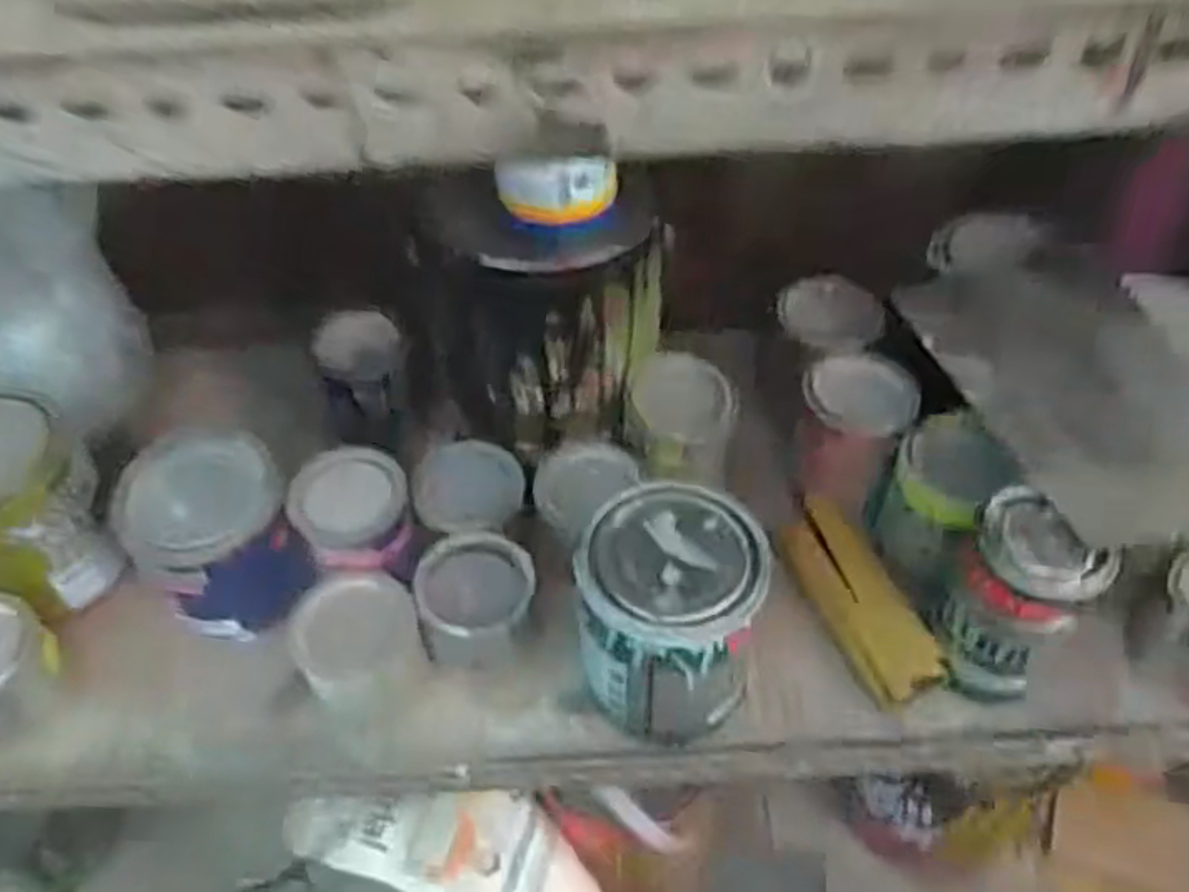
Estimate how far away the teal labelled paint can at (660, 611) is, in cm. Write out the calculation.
Edges: (671, 480), (671, 742)
True size ≈ 15.3 cm
Apparent size = 742 − 480 = 262 px
Focal length ≈ 980 px
Depth = focal length × true size / apparent size = 980 × 15.3 / 262 = 57.2 cm
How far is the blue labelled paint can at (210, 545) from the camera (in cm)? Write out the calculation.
Edges: (159, 436), (267, 630)
True size ≈ 14.6 cm
Apparent size = √((267 − 159)² + (630 − 436)²) = 222 px
Depth = focal length × true size / apparent size = 980 × 14.6 / 222 = 64.5 cm
